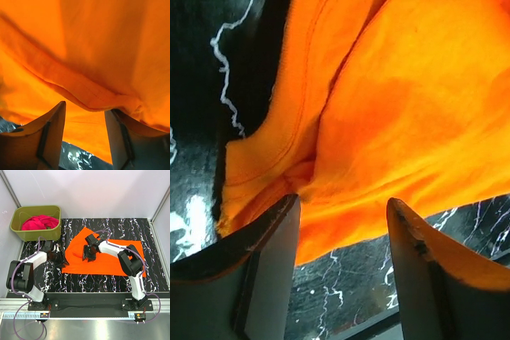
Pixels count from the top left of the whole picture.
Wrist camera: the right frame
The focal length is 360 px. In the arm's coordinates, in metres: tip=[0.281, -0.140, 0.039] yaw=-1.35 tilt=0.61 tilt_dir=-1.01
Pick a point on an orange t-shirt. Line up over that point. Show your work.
Orange t-shirt: at (419, 102)
Spot straight below the gripper: (323, 184)
Gap right in the image: about 0.056 m
Gap up in the image: about 0.024 m
Image right, in the arm's axes = (cos(yaw), sin(yaw)) = (cos(-1.35), sin(-1.35)) = (0.219, -0.976)
Image up, in the arm's axes = (-sin(yaw), cos(yaw)) = (0.976, 0.219)
Move = gap right * image right + gap up * image up = 0.056 * (0.219, -0.976) + 0.024 * (0.976, 0.219) = (0.036, -0.049) m
Goal = tip + move = (0.281, -0.140) + (0.036, -0.049) = (0.317, -0.189) m
Distance to move = sqrt(0.036^2 + (-0.049)^2) = 0.061 m
Already lined up (within 0.02 m)? 0.061 >= 0.02, so no
